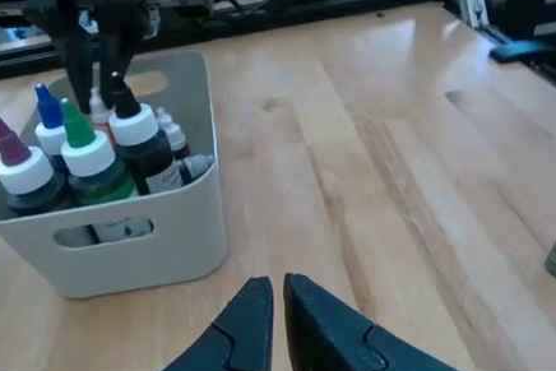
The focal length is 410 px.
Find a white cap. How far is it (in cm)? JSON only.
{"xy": [26, 176], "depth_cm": 22.5}
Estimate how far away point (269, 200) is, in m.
0.33
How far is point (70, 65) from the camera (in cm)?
30.7
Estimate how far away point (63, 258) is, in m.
0.25
